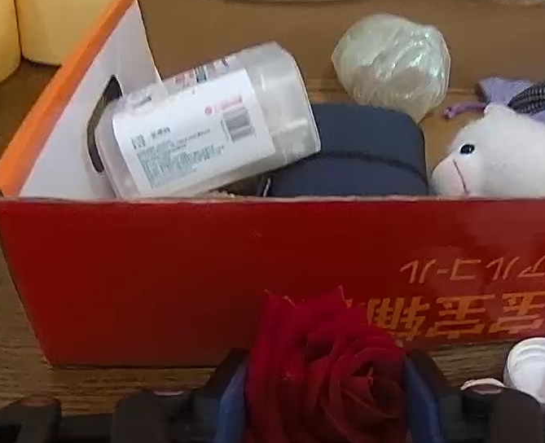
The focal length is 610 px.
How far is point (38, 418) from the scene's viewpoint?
0.090 meters

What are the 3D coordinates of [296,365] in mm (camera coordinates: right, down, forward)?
(5, 34, 141)

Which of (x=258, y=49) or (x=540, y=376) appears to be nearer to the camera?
(x=540, y=376)

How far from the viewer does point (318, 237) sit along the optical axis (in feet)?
0.529

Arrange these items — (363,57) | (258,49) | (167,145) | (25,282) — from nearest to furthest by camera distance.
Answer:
(25,282)
(167,145)
(258,49)
(363,57)

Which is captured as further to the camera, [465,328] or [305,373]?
[465,328]

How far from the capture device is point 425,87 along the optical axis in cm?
30.6

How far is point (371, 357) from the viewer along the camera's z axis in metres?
0.140

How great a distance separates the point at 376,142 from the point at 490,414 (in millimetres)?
181

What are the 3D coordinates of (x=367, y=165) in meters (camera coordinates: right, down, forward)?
(0.039, -0.023, 0.245)

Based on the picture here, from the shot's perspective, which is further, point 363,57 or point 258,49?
point 363,57

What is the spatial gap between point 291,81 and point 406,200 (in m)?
0.089

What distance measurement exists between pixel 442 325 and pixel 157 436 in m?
0.124

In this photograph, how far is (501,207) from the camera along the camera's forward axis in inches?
6.16

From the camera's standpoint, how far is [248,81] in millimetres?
223

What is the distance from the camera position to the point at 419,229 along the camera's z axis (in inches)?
6.32

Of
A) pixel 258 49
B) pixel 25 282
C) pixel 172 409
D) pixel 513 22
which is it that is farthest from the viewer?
pixel 513 22

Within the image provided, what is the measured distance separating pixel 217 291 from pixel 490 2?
0.273 meters

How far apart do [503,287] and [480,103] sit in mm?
208

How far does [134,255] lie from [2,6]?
30.8 centimetres

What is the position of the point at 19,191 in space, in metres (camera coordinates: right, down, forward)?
(-0.075, -0.009, 0.168)

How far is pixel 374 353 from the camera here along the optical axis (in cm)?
13.9

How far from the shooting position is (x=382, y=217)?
0.157m
